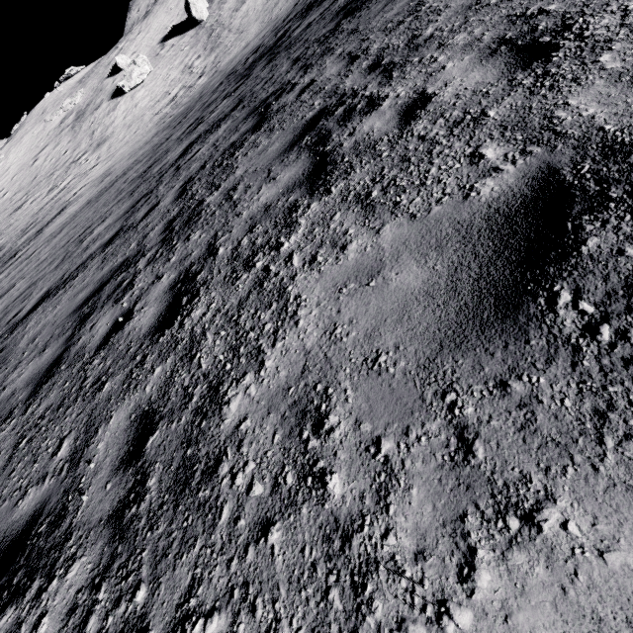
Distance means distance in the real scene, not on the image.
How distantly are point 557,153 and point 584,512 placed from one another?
196cm

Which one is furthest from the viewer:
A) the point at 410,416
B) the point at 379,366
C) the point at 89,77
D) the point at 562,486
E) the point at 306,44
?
the point at 89,77

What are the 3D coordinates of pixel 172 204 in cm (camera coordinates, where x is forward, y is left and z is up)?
(619, 282, 220)

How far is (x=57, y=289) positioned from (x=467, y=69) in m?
8.13

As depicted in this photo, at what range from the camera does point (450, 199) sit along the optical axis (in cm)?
216

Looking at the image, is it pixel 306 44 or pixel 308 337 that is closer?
pixel 308 337

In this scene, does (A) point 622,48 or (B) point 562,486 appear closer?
(B) point 562,486

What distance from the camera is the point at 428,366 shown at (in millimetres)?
1510

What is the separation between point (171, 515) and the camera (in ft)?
5.66

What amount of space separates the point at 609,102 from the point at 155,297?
4.25 meters

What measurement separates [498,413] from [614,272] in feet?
2.63

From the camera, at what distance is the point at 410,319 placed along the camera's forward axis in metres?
1.72

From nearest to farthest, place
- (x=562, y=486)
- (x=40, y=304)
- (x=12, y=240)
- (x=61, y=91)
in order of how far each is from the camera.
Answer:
(x=562, y=486) < (x=40, y=304) < (x=12, y=240) < (x=61, y=91)

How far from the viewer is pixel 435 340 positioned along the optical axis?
5.16ft

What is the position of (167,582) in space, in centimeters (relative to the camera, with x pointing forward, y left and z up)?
(151, 71, -127)

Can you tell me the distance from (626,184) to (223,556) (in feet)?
8.65

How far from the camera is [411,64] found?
412 cm

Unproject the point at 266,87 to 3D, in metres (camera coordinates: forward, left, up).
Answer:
(8.91, 1.41, 6.44)

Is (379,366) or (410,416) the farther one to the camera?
(379,366)

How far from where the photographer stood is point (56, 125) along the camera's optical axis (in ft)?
116

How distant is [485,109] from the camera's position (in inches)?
103

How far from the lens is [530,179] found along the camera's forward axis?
1904 mm

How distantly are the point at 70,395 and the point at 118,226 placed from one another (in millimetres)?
5703
